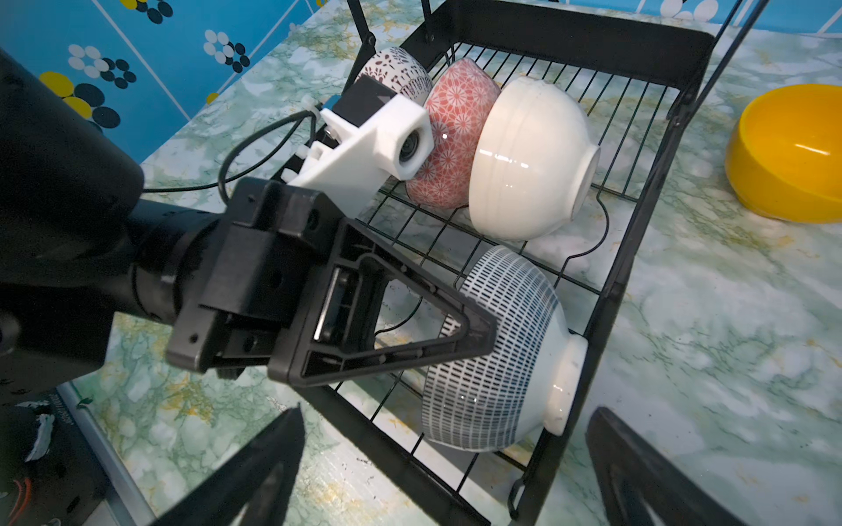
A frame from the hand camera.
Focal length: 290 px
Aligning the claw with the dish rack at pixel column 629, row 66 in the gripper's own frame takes 20 centimetres right and 12 centimetres up.
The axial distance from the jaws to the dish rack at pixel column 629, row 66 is 30 centimetres.
